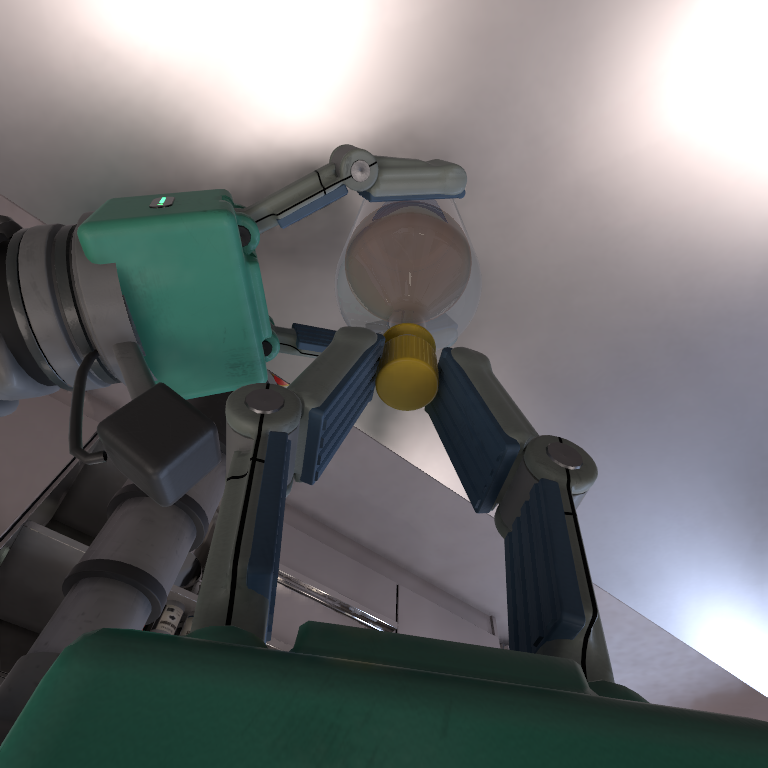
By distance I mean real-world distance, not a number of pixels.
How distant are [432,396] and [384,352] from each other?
0.061 feet

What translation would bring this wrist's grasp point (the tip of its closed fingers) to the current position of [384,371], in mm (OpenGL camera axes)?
(-6, 5, 4)

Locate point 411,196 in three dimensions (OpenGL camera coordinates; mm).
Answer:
(11, 76, -184)

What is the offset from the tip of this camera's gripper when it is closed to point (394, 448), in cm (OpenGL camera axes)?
(0.3, -5.6, -28.0)

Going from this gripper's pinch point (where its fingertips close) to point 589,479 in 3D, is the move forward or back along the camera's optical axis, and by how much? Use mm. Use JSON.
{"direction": "back", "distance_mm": 36}

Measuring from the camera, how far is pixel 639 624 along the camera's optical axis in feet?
6.797

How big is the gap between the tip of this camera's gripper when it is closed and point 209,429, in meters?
0.056

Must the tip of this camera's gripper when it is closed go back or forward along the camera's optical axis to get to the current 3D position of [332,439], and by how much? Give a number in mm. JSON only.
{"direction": "back", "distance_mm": 21}

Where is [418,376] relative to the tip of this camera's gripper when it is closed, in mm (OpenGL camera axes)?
(3, 4, 4)

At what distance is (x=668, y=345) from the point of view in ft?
1.112

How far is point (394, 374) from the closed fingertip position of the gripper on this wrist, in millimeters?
6

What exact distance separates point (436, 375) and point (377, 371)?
0.64 inches

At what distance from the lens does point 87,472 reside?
152.7 centimetres

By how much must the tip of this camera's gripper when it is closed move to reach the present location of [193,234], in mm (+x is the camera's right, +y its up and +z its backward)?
(-71, 52, -27)

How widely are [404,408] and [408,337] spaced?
0.067ft

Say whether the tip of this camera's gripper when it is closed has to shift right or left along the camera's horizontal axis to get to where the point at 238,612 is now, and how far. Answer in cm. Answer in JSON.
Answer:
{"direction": "left", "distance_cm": 2.6}

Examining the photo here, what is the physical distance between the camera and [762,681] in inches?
23.49

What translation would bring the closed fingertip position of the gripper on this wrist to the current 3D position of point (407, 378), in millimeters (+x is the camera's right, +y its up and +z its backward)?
(0, 3, 3)

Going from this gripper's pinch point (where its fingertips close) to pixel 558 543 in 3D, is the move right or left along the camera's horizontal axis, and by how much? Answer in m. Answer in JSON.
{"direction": "right", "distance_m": 0.023}

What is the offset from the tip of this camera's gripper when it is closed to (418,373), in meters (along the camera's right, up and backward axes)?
(0.003, 0.004, 0.004)
